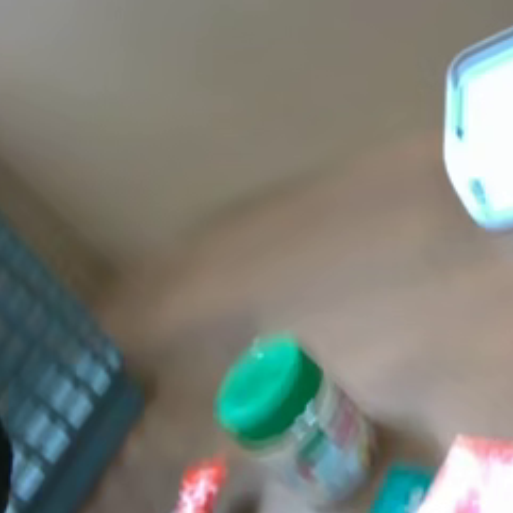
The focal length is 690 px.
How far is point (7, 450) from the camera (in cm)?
9.3
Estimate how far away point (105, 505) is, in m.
0.579
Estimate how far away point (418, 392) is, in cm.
44.4
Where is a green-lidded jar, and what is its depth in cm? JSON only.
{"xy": [290, 416], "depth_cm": 38.7}
